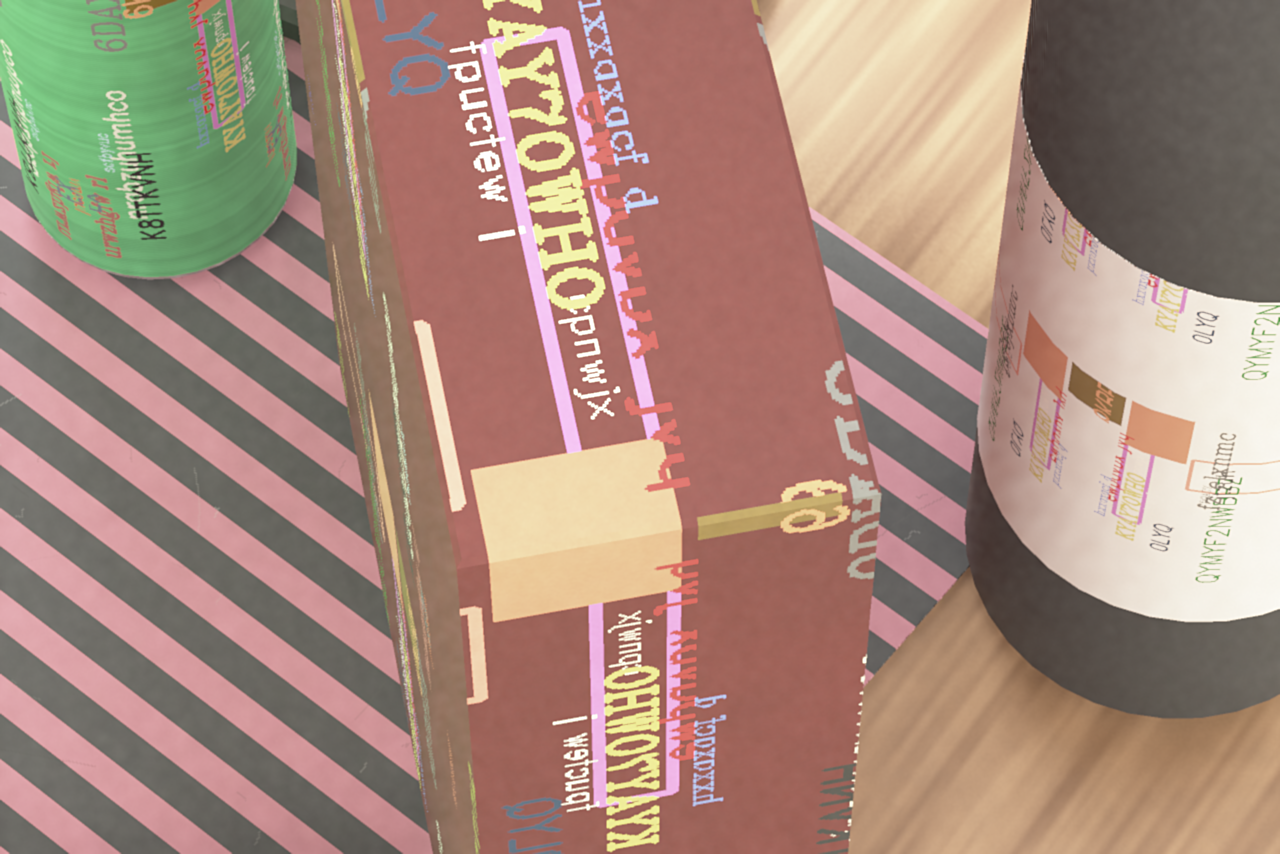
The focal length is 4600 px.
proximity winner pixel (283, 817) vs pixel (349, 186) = Pixel (349, 186)
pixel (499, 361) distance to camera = 56.5 centimeters
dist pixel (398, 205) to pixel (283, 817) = 27.6 centimeters
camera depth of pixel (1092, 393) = 75.2 centimeters
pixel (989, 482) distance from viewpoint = 81.7 centimeters
